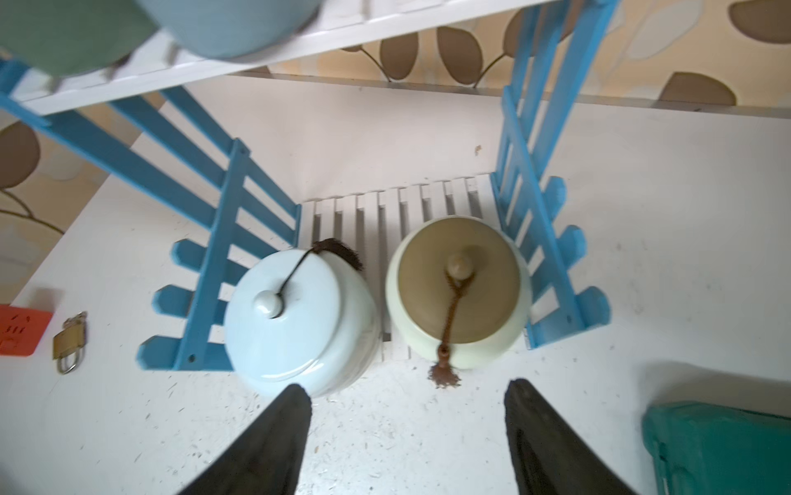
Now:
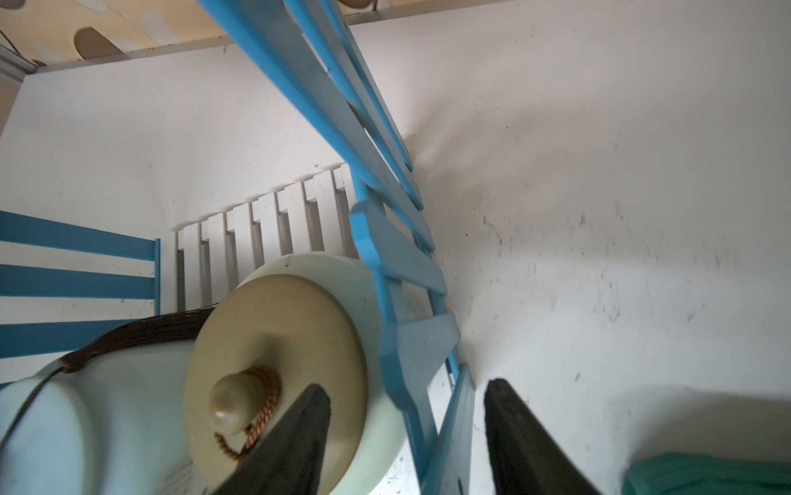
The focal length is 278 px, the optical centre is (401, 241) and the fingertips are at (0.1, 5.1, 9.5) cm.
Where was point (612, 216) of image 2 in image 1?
[640, 247]
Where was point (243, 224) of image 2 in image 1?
[371, 205]
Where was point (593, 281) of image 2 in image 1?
[625, 287]
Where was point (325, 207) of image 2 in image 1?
[437, 204]
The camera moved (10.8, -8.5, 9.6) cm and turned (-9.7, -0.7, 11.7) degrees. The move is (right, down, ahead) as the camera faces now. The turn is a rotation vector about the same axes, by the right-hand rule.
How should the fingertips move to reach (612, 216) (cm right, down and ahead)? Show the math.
In image 1: (640, 247)
Lens distortion: small
Without the rotation = (640, 247) rotated by (9.7, 0.7, -11.7) degrees = (644, 149)
Parallax in y = 149 - 216 = -67 px
Pixels from centre = 149 - 241 = -92 px
Depth = (focal length × move down - pixels from centre × move ahead) / parallax = (278 × (-8.5) - (-92) × 9.6) / (-67) = (-2363 - (-883.2)) / (-67) = -1479.8 / (-67) = 22.1 cm
Right of the camera = (x - centre x) × depth / focal length = (612 - 401) × 22.1 / 278 = 16.8 cm
Down from the camera = (y - centre y) × depth / focal length = (216 - 241) × 22.1 / 278 = -2.0 cm
Offset = (right, down, depth) - fingertips = (16.8, -2.0, 22.1) - (0.1, 5.1, 9.5) = (16.7, -7.1, 12.6) cm
Between the fingers? no
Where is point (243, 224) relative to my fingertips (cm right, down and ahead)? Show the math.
In image 1: (371, 205)
Lens distortion: small
Without the rotation = (371, 205) rotated by (9.7, 0.7, -11.7) degrees = (362, 163)
Parallax in x = 362 - 243 = 119 px
Pixels from centre = 362 - 401 = -39 px
Depth = (focal length × move right - pixels from centre × move ahead) / parallax = (278 × 10.8 - (-39) × 9.6) / 119 = (3002.4 - (-374.4)) / 119 = 3376.8 / 119 = 28.4 cm
Right of the camera = (x - centre x) × depth / focal length = (243 - 401) × 28.4 / 278 = -16.1 cm
Down from the camera = (y - centre y) × depth / focal length = (224 - 241) × 28.4 / 278 = -1.7 cm
Offset = (right, down, depth) - fingertips = (-16.1, -1.7, 28.4) - (0.1, 5.1, 9.5) = (-16.2, -6.8, 18.9) cm
Between the fingers? no
